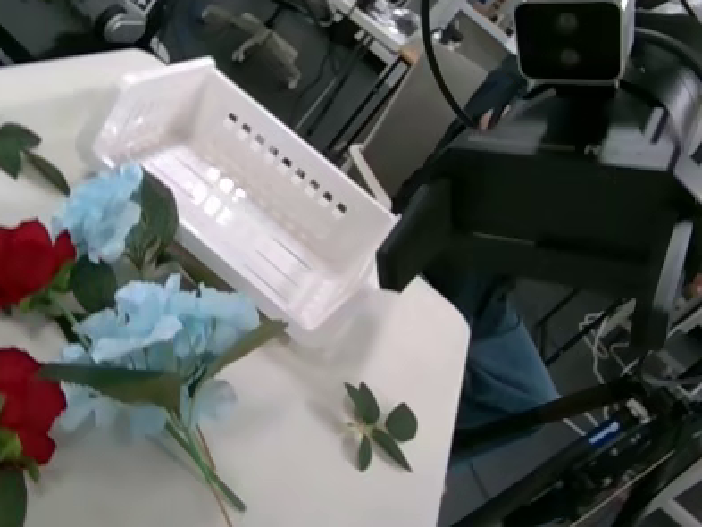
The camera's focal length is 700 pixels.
- Which way, leftward or rightward in the camera's view, must the blue flower seen at (99, 218) be slid to knock into the green leaf seen at (402, 426)?
- rightward
- If a gradient fades the image to black at its top edge, which of the blue flower seen at (99, 218) or the green leaf seen at (402, 426) would be dimmed more?
- the blue flower
- If I want to set a napkin beside the green leaf seen at (402, 426) on the side facing the leaf sprig seen at (9, 147), which side of the green leaf seen at (402, 426) is that in the image, left or right?
- left
